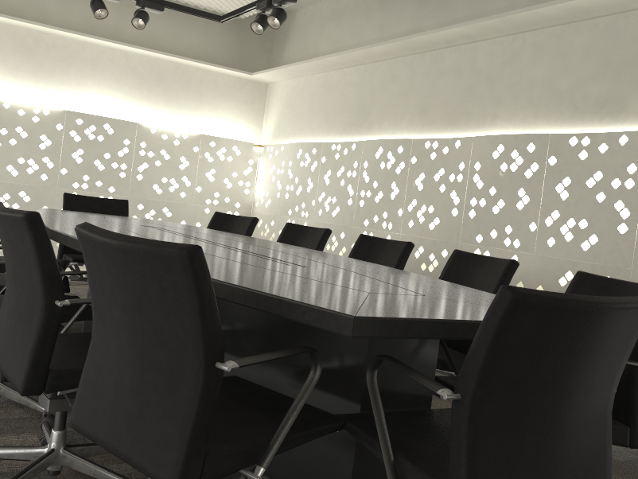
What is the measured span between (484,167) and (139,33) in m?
3.62

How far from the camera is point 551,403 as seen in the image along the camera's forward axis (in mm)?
1318

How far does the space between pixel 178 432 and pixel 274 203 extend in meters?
5.17

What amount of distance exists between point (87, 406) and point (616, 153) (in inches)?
110

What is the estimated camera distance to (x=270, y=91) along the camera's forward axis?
6.88 m

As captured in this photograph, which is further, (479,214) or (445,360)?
(479,214)

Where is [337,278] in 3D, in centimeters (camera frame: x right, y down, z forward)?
(5, 11, 204)

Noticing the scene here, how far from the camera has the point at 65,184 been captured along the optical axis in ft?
19.5

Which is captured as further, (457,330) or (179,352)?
(457,330)

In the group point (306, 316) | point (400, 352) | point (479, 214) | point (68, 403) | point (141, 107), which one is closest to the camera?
point (306, 316)

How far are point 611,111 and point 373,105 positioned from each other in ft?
7.03

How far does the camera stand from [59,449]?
6.47 ft

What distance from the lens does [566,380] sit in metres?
1.32

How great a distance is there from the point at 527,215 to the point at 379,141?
5.01ft

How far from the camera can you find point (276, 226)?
6.35 metres

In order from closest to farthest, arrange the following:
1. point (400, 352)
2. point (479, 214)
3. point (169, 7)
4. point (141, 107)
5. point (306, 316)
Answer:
1. point (306, 316)
2. point (400, 352)
3. point (479, 214)
4. point (169, 7)
5. point (141, 107)

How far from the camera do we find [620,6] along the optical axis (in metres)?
3.40

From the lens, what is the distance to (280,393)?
1738mm

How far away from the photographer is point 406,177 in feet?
15.7

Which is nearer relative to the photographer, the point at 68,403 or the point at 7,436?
the point at 68,403

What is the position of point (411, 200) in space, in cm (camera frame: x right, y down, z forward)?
(62, -26, 470)

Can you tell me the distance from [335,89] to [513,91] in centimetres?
204

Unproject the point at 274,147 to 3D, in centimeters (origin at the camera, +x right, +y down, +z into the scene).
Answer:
(-42, -86, 658)
